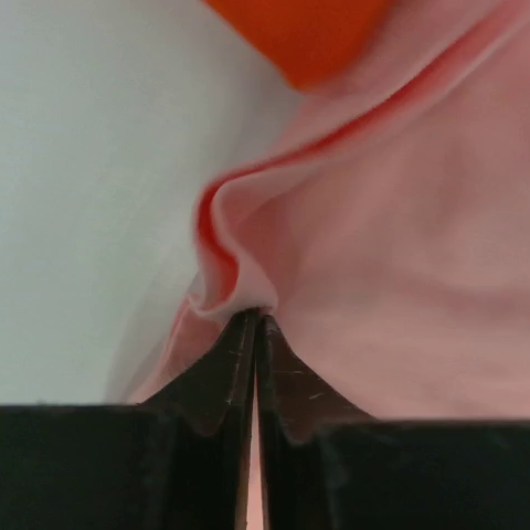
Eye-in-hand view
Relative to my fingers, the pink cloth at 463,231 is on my right.
